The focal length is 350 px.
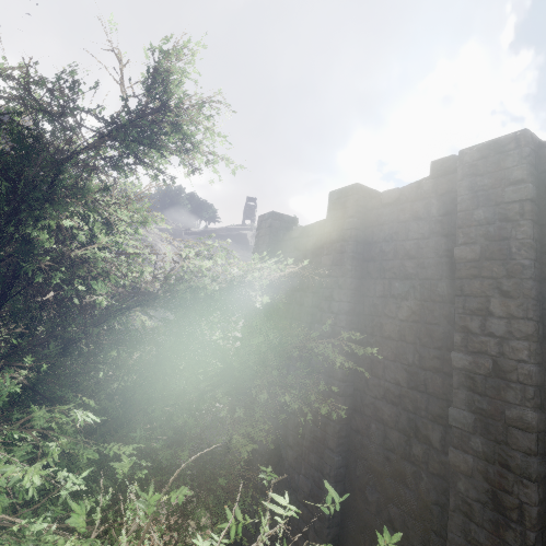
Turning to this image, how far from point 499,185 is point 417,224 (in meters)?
2.11

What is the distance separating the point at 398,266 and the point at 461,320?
7.38 ft

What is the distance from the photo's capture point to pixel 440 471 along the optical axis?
671 centimetres

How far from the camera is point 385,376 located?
26.8 ft

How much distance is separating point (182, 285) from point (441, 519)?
6578 millimetres

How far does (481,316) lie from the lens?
6021 mm

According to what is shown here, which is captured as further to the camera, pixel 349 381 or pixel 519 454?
pixel 349 381

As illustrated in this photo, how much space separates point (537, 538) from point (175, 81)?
764 centimetres

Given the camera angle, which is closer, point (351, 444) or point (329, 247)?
point (351, 444)

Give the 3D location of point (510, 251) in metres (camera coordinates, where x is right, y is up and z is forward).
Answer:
(4.07, 0.38, 5.75)

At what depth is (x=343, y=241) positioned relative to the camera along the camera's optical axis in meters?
9.64

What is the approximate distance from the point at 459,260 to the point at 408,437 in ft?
12.6

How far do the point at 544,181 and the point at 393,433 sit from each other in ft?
19.2

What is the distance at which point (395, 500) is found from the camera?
7452 mm

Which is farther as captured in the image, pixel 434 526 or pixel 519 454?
pixel 434 526

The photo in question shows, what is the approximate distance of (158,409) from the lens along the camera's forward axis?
3.84 metres

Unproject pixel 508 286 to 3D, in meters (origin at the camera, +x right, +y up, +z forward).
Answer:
(3.98, -0.21, 5.71)

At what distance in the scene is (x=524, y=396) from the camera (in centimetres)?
530

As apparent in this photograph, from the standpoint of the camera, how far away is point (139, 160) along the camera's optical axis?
4.01 metres

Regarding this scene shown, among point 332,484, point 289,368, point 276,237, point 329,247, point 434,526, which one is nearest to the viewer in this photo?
point 434,526

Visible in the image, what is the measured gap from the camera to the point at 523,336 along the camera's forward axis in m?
5.41

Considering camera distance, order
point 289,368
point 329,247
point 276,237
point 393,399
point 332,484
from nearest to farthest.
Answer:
point 393,399 → point 332,484 → point 329,247 → point 289,368 → point 276,237

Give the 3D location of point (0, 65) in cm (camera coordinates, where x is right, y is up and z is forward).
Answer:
(-230, 177, 301)
